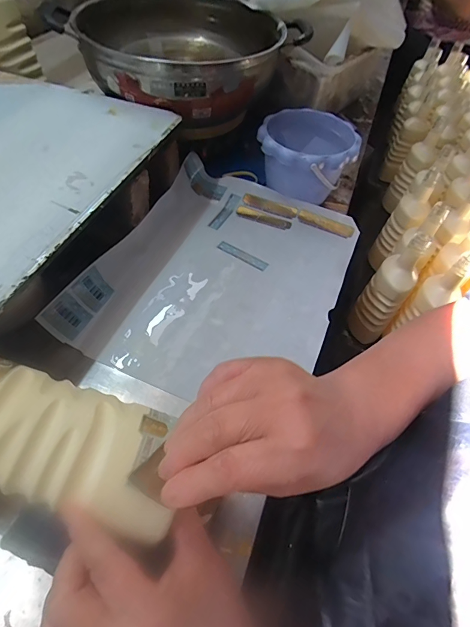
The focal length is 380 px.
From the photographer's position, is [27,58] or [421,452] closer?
[421,452]

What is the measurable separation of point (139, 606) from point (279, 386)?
14.7 centimetres

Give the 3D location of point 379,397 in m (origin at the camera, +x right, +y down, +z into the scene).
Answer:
(0.101, 0.059, 0.268)

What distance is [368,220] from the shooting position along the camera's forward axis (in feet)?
4.050

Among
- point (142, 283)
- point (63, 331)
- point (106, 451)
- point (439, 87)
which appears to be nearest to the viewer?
point (106, 451)

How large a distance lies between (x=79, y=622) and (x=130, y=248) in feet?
1.375

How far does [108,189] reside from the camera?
446 mm

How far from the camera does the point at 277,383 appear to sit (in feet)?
0.710

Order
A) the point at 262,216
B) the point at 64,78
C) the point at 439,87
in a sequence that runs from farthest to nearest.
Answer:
the point at 439,87 → the point at 64,78 → the point at 262,216

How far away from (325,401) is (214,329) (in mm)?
276

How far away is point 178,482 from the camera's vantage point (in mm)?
211

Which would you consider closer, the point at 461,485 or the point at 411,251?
the point at 461,485

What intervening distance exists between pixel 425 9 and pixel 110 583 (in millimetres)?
2425

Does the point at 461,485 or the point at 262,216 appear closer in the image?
the point at 461,485

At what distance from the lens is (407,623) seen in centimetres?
21.3

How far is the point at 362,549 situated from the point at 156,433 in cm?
15.6

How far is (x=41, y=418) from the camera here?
25.5 cm

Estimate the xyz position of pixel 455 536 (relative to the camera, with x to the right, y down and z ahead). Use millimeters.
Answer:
(122, 123, 212)

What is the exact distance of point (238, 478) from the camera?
0.644ft

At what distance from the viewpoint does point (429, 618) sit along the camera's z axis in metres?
0.208

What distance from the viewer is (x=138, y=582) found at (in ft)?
0.730

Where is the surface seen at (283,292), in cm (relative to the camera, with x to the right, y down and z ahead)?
(6.8, -2.9, 53.9)

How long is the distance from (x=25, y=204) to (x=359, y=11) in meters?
0.647
